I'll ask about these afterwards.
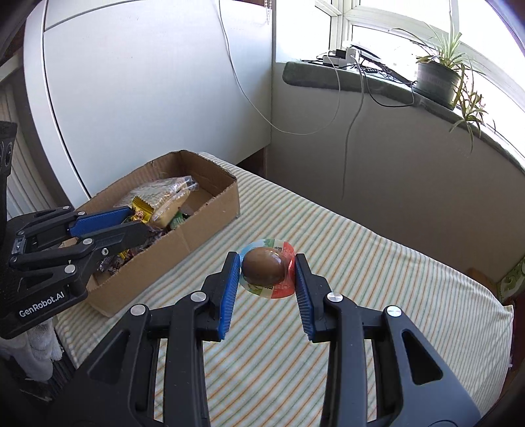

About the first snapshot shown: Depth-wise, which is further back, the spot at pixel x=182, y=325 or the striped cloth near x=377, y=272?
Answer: the striped cloth near x=377, y=272
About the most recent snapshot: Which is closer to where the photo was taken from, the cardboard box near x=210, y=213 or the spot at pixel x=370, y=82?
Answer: the cardboard box near x=210, y=213
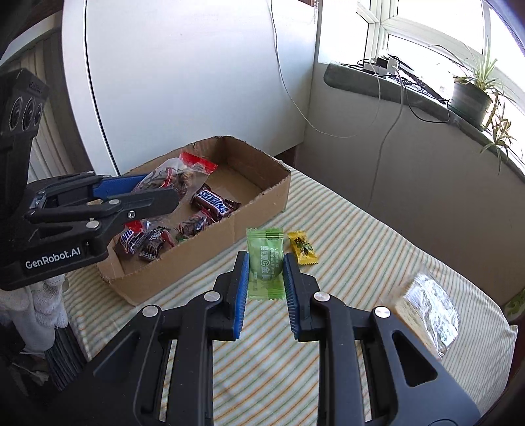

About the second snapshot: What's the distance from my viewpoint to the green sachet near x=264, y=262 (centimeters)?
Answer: approximately 12.1 centimetres
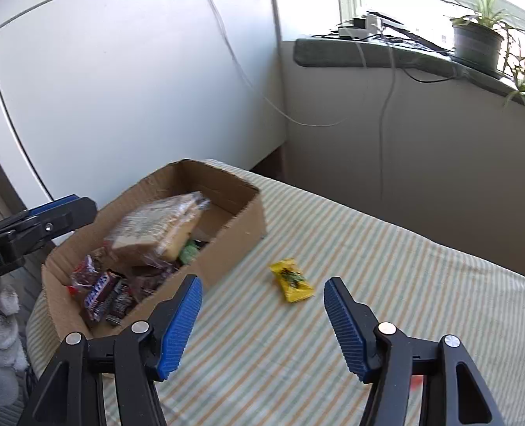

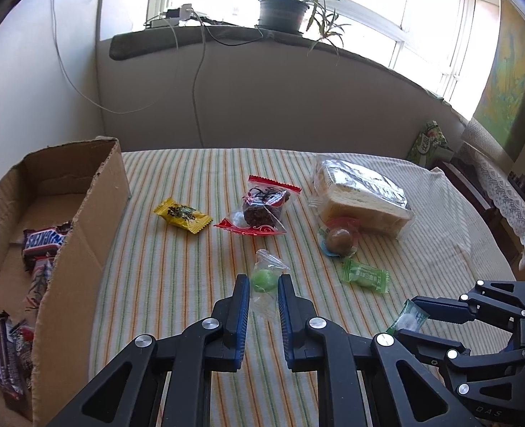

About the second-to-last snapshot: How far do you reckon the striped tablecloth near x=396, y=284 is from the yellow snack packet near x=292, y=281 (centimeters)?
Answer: approximately 11.1 centimetres
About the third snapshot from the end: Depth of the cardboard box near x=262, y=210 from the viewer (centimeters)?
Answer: approximately 24.7 centimetres
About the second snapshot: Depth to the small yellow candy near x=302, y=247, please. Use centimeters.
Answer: approximately 24.2 centimetres
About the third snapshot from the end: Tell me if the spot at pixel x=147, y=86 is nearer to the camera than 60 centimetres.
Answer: yes
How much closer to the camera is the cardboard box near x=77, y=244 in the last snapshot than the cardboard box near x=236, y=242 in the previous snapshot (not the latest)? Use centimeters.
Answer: 14.5 centimetres
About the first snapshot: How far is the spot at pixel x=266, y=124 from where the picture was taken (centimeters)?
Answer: approximately 68.1 centimetres
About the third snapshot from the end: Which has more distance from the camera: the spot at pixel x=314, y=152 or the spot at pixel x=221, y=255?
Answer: the spot at pixel x=314, y=152
